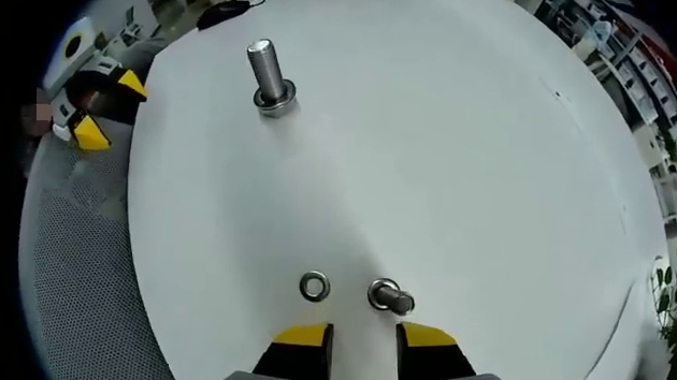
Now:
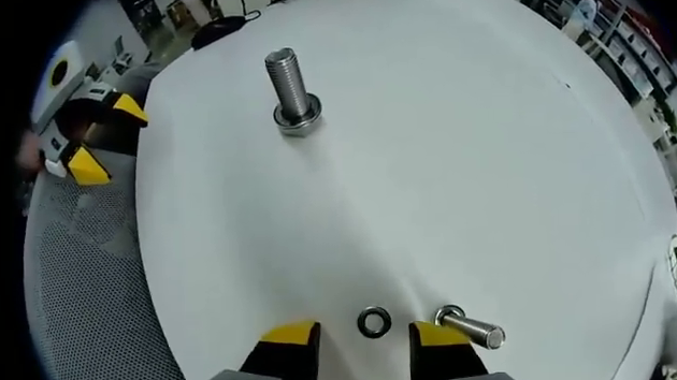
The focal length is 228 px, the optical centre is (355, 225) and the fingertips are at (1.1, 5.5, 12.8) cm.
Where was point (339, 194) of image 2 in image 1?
[308, 174]
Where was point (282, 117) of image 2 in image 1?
[260, 99]
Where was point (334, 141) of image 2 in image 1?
[305, 123]
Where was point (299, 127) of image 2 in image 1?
[274, 108]
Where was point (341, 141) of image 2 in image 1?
[310, 123]
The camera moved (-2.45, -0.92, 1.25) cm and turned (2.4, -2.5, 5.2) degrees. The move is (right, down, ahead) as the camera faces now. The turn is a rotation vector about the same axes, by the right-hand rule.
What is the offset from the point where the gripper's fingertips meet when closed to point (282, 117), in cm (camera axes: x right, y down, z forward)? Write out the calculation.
Match in image 1: (260, 99)
Lens distortion: too large to triangulate
Depth by eye ≈ 14.9 cm
Right of the camera ≈ -5.5 cm
Down from the camera ≈ -8.0 cm
From the fingertips = (right, down, depth) − fingertips = (-5.5, -8.0, 14.9) − (1.1, 5.5, 12.8) = (-6.6, -13.5, 2.1) cm
If I closed now, would that point be between the fingertips? no
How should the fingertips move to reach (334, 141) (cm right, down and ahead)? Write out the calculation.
Match in image 1: (305, 123)
Lens distortion: too large to triangulate
Depth by eye ≈ 15.9 cm
Right of the camera ≈ -1.5 cm
Down from the camera ≈ -6.2 cm
From the fingertips = (right, down, depth) − fingertips = (-1.5, -6.2, 15.9) − (1.1, 5.5, 12.8) = (-2.6, -11.7, 3.1) cm
If I closed now, would that point be between the fingertips? no
